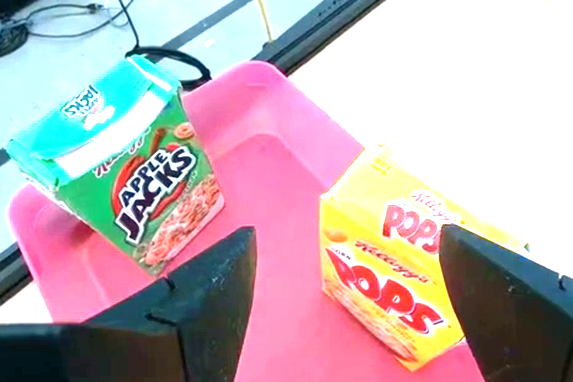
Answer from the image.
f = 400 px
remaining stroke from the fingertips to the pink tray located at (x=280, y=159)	0.20 m
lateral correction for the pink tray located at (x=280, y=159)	left by 0.03 m
